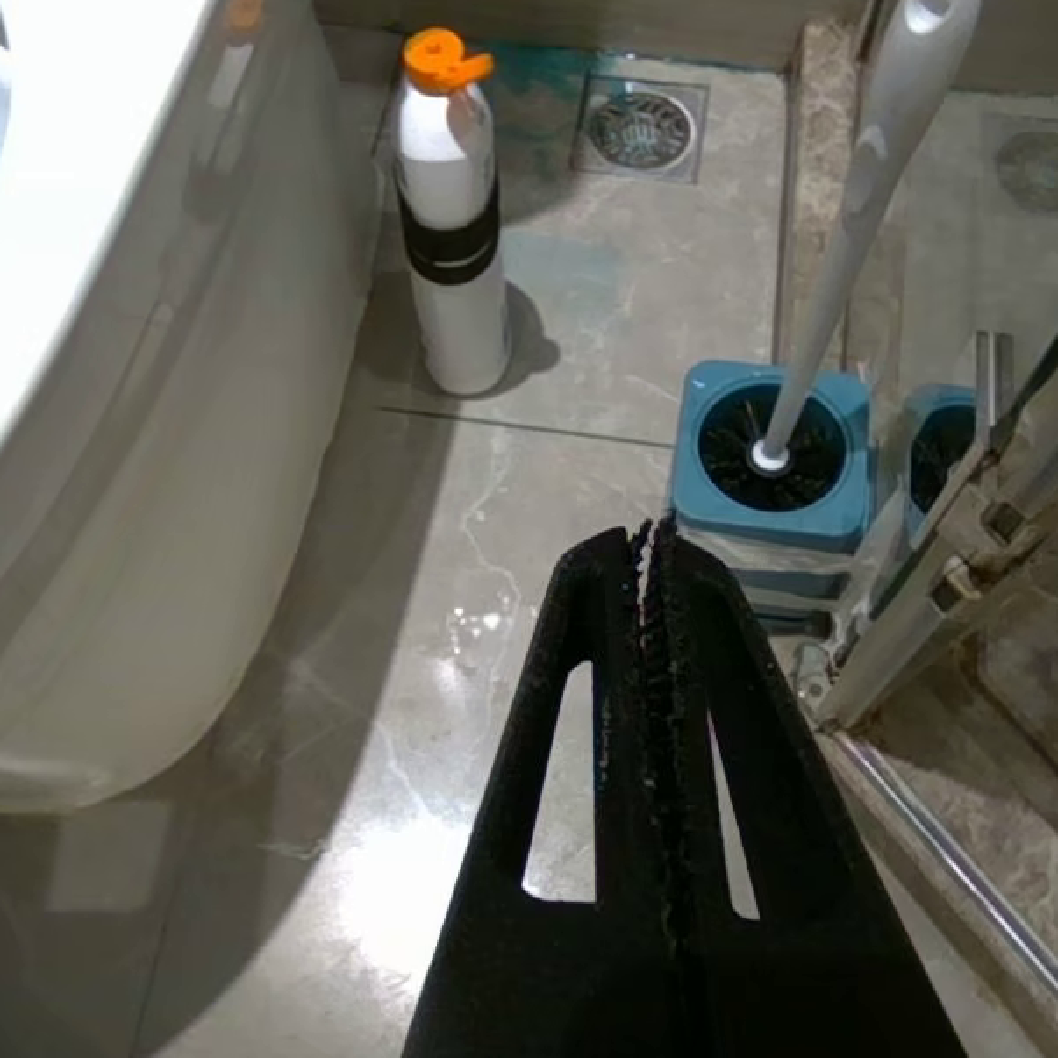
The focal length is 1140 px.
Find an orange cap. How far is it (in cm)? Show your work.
Position in the image: (439, 67)
Edge pixels: (404, 61), (492, 61)
Size in the image = 492 - 404 = 88 px
True size ≈ 4.6 cm
Depth = focal length * true size / size in the image = 1140 * 4.6 / 88 = 59.6 cm
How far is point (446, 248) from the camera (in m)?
0.67
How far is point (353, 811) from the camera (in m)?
0.71
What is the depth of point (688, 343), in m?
0.83
